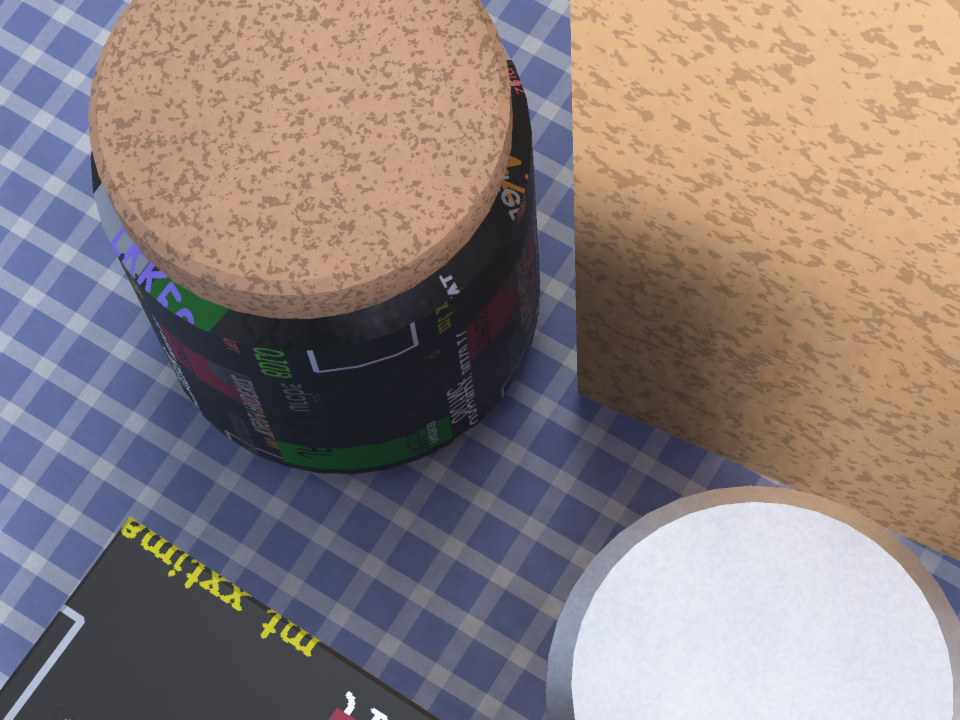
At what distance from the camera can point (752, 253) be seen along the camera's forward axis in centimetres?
37.7

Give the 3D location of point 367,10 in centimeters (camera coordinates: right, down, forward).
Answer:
(-2.1, -6.5, 40.8)

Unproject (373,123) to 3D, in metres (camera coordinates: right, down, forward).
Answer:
(-0.019, -0.043, 0.399)

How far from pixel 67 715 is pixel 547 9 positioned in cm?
26.6

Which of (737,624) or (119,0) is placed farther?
(119,0)

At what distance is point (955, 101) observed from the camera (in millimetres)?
302

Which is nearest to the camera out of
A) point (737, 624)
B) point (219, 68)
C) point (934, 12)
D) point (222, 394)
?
point (934, 12)

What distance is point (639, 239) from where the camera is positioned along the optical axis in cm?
39.3

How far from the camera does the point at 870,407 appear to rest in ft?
1.355

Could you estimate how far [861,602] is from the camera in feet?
1.109

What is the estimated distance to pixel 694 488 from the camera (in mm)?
474

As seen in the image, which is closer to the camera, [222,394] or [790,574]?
[790,574]

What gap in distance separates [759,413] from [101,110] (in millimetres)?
144

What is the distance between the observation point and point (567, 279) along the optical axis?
493mm

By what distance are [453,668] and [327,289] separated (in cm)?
10.8

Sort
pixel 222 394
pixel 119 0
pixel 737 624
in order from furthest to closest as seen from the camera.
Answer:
1. pixel 119 0
2. pixel 222 394
3. pixel 737 624

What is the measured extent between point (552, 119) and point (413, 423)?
9.4 cm

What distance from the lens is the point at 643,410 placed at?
47.3 cm

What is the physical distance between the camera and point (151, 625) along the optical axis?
304 mm

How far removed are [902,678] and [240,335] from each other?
141 millimetres

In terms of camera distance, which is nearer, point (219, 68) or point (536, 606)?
point (219, 68)

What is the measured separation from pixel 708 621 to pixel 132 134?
0.468 ft

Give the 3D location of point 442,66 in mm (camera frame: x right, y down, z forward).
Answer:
(-7, -54, 403)
